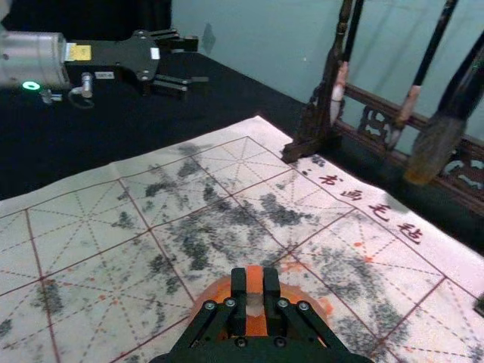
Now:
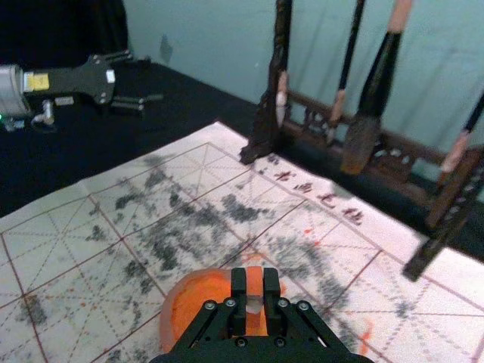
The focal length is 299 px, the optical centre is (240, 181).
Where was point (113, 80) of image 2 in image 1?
[157, 58]
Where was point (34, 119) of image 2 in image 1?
[72, 91]
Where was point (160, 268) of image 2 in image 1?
[189, 266]
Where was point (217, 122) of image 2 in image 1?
[258, 116]
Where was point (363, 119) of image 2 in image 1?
[443, 121]
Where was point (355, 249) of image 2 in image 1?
[414, 272]
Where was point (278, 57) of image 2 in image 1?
[340, 46]
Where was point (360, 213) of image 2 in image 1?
[418, 231]
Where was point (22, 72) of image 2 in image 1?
[65, 41]
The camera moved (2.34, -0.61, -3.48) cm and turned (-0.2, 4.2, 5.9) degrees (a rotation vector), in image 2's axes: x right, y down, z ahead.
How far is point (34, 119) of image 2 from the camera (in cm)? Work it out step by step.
Match in image 1: (72, 91)
Lens distortion: small
Without the rotation = (72, 91) rotated by (0.2, -4.2, -5.9) degrees = (33, 105)
Shift in y = 105 - 119 = -14 px
Pixels from centre = 105 - 181 = -76 px
Depth = (focal length * move down - pixels from centre * move ahead) / shift = (299 * (-0.61) - (-76) * (-3.48)) / (-14) = (-182.39 - 264.48) / (-14) = -446.87 / (-14) = 31.9 cm
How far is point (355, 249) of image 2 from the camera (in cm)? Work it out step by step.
Match in image 1: (414, 272)
Lens distortion: small
Without the rotation = (414, 272) rotated by (0.2, -4.2, -5.9) degrees = (394, 251)
Shift in x = 394 - 355 = 39 px
Pixels from centre = 394 - 240 = 154 px
Depth = (focal length * move right - pixels from centre * move ahead) / shift = (299 * 2.34 - 154 * (-3.48)) / 39 = (699.66 - (-535.92)) / 39 = 1235.58 / 39 = 31.7 cm
